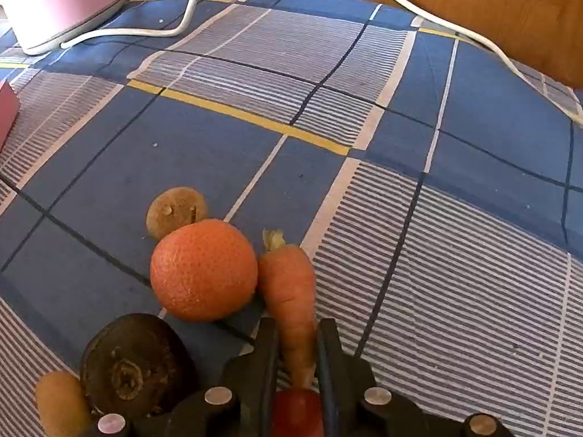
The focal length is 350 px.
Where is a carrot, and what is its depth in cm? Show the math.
Position in the image: (290, 294)
Endpoints: (267, 310), (315, 309)
Span in the image = √((315 − 267)² + (310 − 309)²) = 48 px
Actual span ≈ 1.7 cm
Distance = focal length × actual span ÷ span in the image = 350 × 1.7 ÷ 48 = 12.4 cm
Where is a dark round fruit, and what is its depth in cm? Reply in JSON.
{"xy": [135, 367], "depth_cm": 9.8}
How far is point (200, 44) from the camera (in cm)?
23.8
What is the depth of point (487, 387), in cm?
11.6
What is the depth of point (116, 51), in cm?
23.8
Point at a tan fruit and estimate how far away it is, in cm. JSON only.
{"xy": [177, 210], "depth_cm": 13.4}
